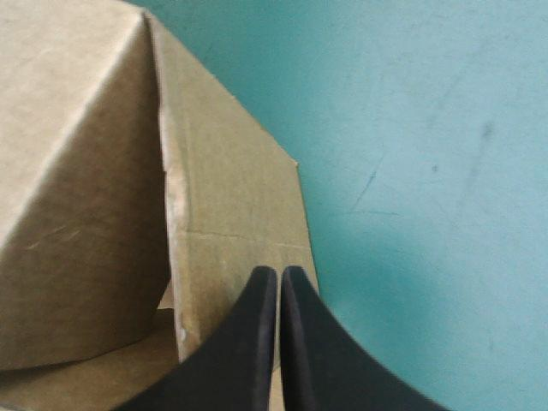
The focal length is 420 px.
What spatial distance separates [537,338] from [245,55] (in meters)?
0.248

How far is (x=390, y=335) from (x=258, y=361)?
200 millimetres

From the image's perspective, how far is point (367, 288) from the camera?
258mm

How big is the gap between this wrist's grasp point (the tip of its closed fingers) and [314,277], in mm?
141

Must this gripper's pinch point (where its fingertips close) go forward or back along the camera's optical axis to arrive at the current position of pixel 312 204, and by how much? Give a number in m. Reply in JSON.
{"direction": "forward", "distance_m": 0.151}

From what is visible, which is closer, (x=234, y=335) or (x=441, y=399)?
(x=234, y=335)

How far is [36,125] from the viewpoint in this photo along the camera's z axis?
0.337 feet

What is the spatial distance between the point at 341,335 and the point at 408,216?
0.187 m

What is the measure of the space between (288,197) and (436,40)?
0.137m

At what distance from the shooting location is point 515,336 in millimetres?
235

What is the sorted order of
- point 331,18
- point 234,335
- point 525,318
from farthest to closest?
point 331,18 > point 525,318 > point 234,335

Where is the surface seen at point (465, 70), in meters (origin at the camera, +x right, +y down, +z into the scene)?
(0.116, -0.070, 0.258)

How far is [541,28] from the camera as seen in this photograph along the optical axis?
0.250 m

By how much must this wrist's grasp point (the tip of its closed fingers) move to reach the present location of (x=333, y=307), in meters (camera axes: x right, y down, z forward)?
(0.036, 0.043, 0.139)

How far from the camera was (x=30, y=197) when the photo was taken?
0.098 m

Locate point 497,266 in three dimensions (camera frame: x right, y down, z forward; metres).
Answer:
(0.127, 0.046, 0.241)

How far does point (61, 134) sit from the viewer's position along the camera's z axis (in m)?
0.101

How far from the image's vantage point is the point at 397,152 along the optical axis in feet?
0.863

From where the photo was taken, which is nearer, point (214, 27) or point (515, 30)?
point (515, 30)

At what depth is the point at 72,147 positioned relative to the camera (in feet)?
0.335

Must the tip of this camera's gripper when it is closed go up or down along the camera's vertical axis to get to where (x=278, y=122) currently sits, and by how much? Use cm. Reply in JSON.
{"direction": "up", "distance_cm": 7.5}

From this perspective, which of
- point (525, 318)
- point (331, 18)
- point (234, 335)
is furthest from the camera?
point (331, 18)

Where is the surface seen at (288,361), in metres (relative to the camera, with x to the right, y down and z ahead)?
(0.003, 0.038, 0.092)

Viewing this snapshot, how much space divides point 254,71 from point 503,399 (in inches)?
9.74

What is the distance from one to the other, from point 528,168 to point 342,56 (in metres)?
0.130

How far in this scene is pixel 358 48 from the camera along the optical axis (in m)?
0.277

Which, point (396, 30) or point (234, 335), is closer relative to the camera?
point (234, 335)
